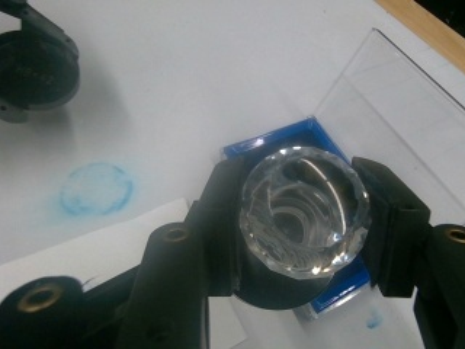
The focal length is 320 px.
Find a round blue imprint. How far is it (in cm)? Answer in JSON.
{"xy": [96, 191], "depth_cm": 22.7}
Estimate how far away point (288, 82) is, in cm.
31.5
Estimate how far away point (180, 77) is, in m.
0.300
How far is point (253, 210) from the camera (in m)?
0.085
